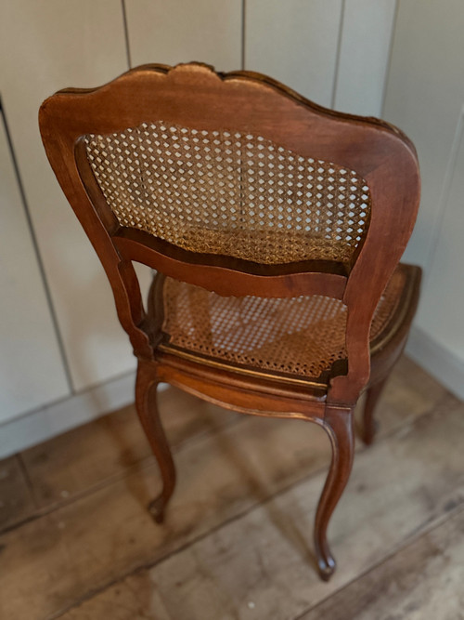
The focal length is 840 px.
Depth of the woven cane mesh seen at (229, 193) from the viewer? Answer in a sentence.
The range from the camera to the woven cane mesh seen at (229, 193) is 1.16 m.
Would you say the caned chair seat lies more than 3 m from where the camera is?
no
What's the depth to the wooden chair? Answer in a sentence.
The estimated depth of the wooden chair from the camera is 1.22 m.
What depth does the camera see the spot at pixel (435, 196) at? Answer in a sentence.
From the lens, the spot at pixel (435, 196) is about 1.87 m away.
Camera distance of the spot at pixel (45, 511)? Answer in a sentence.
The camera is separated from the spot at pixel (45, 511) by 1.78 m.
Say whether the spot at pixel (141, 508) is located less than 4.4 m from the camera that shot this.
yes
Quick one: depth of the spot at pixel (196, 208)? Tell me briefly.
The spot at pixel (196, 208) sits 1.20 m from the camera.
Judging from the image, how far is the spot at pixel (196, 208) from the woven cane mesh seen at (229, 193)? Answer in a sentence.
From the spot at pixel (196, 208) to the woven cane mesh seen at (229, 193) it is 0.06 m.
